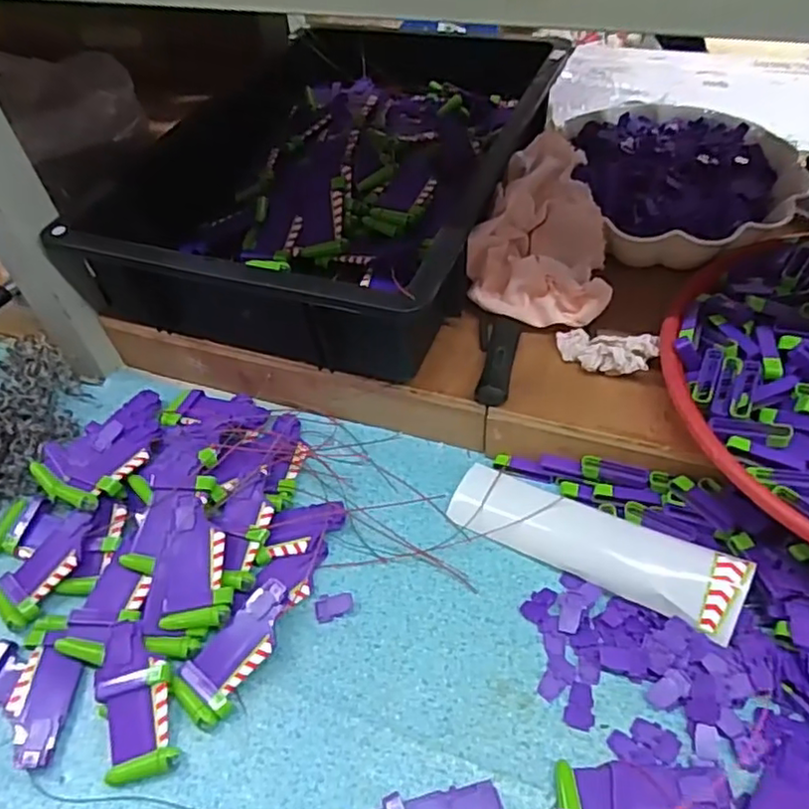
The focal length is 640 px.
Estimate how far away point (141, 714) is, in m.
0.385
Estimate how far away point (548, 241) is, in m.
0.486
